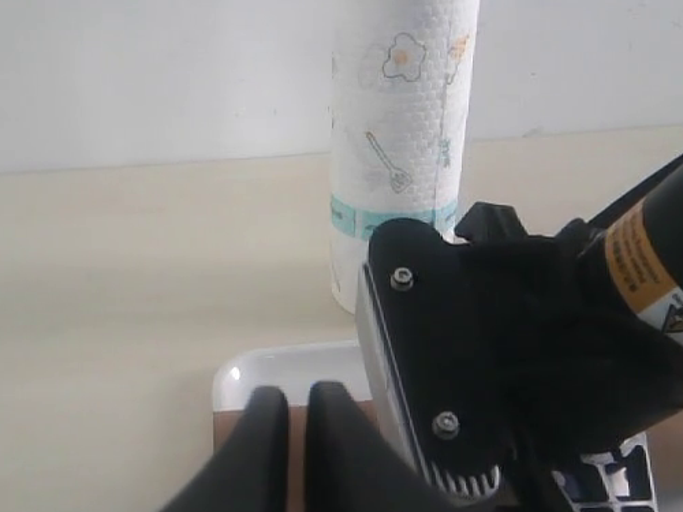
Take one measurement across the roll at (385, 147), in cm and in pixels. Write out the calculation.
Actual size ≈ 7.7 cm
Edge pixels: (331, 145), (462, 152)
Apparent size = √((462 − 331)² + (152 − 145)²) = 131 px
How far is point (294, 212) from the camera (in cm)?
57.8
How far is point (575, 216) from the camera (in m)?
0.559
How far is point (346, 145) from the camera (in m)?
0.393
